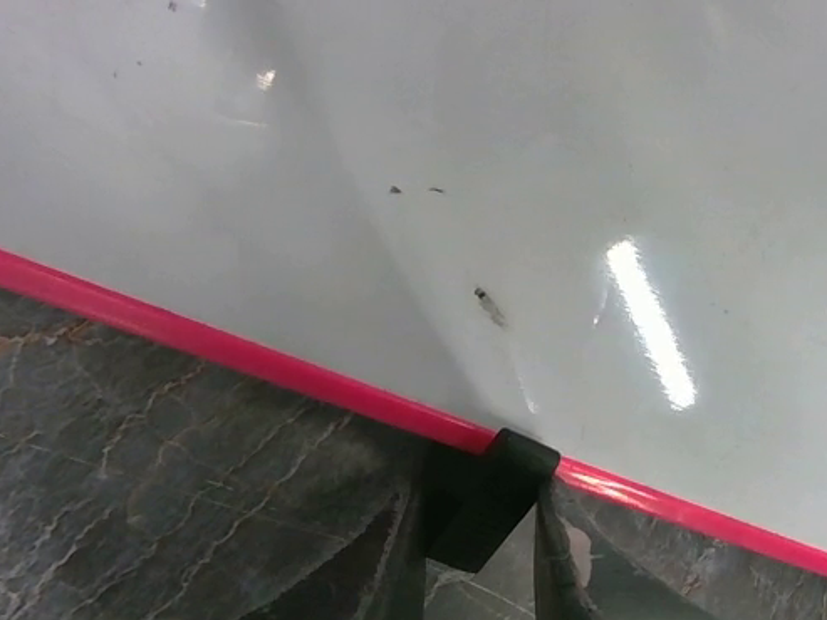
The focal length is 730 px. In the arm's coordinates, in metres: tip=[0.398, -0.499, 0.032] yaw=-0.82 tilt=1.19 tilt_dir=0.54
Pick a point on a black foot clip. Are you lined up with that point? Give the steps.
Black foot clip: at (488, 495)
Where the gripper would land if it went straight down: (480, 494)
Gap right in the image ≈ -0.003 m
Gap up in the image ≈ -0.002 m
Image right, in the arm's axes = (cos(yaw), sin(yaw)) = (cos(-0.82), sin(-0.82)) = (0.682, -0.731)
Image up, in the arm's axes = (-sin(yaw), cos(yaw)) = (0.731, 0.682)
Move = gap right × image right + gap up × image up = -0.003 × (0.682, -0.731) + (-0.002) × (0.731, 0.682) = (-0.004, 0.001) m
New position = tip + move = (0.398, -0.499) + (-0.004, 0.001) = (0.394, -0.498) m
Distance to move = √((-0.004)² + 0.001²) = 0.004 m
Lined up (within 0.02 m)? 0.004 < 0.02, so yes
